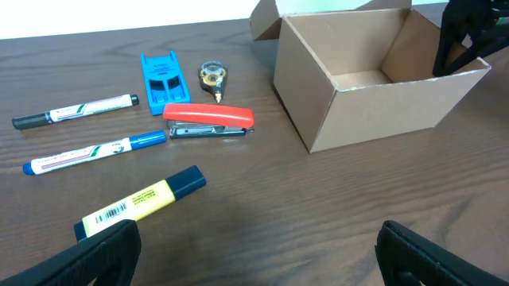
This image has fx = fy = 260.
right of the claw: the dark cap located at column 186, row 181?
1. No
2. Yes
1.
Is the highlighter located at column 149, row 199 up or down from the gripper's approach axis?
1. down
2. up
1.
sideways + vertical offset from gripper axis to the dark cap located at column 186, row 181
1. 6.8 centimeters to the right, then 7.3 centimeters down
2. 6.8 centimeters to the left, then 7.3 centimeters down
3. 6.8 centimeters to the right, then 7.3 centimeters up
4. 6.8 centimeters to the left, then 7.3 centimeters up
2.
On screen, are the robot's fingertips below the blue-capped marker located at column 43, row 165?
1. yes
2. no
1.
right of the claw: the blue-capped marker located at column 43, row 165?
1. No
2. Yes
1.
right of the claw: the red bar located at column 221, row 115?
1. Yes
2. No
2.
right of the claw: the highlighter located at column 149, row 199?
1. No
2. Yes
1.
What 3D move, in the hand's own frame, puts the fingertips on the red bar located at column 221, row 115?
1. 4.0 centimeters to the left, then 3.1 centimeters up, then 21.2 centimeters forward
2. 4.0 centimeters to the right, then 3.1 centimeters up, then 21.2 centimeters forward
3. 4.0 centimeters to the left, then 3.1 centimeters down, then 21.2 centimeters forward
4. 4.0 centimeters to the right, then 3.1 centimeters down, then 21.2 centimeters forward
3.
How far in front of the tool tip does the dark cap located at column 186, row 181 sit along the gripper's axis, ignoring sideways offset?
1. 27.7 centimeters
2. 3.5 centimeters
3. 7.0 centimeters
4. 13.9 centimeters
4.
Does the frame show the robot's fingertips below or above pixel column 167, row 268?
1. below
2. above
2.
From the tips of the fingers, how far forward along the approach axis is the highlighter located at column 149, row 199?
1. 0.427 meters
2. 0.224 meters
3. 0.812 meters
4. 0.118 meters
4.
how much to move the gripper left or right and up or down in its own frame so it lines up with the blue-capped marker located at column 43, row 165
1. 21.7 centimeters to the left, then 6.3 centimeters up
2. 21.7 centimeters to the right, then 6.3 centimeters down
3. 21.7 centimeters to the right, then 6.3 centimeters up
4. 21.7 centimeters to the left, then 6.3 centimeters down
4.
